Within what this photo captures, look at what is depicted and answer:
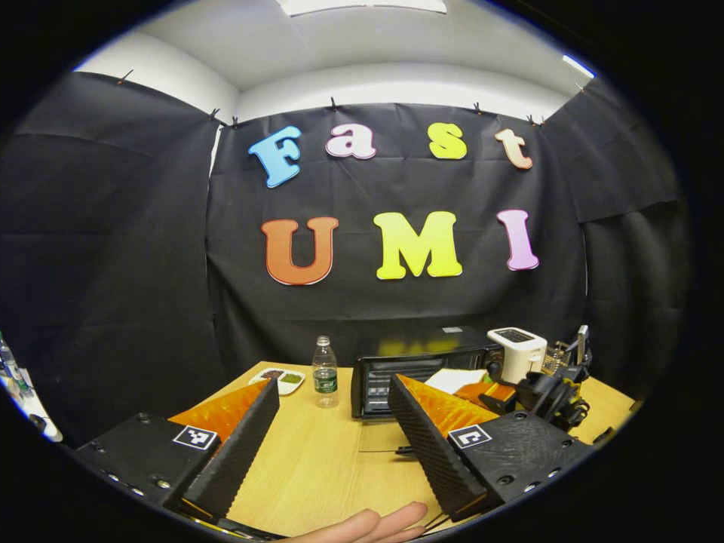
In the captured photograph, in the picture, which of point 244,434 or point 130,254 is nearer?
point 244,434

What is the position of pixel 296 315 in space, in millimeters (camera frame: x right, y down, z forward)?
(-245, 189, 865)

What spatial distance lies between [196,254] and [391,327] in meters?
0.817

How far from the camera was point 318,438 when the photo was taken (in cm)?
36.9

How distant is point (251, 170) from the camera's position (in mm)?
912

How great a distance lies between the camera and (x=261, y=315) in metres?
0.863

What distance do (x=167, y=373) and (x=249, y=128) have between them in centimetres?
130.1

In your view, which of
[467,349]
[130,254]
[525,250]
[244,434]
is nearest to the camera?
[244,434]

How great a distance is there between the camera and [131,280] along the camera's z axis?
1.681ft

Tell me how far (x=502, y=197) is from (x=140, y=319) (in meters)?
1.505

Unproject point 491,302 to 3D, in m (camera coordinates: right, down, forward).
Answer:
(0.513, 0.132, 0.848)

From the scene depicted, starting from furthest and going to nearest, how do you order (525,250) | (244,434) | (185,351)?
(525,250)
(185,351)
(244,434)

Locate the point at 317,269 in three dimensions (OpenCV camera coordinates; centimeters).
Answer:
(-16.7, -0.8, 89.0)

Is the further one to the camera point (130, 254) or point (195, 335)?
point (195, 335)

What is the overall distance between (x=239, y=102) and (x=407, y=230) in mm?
1398

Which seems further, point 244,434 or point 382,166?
point 382,166

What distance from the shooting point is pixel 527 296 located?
2.724ft

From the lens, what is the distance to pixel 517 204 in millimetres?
869

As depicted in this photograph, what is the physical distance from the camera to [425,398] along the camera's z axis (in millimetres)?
109

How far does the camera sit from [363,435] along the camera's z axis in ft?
1.265

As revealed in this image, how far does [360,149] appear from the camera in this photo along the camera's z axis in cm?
93.6

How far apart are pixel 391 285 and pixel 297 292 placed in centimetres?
35.3

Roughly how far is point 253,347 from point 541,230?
136.0 centimetres
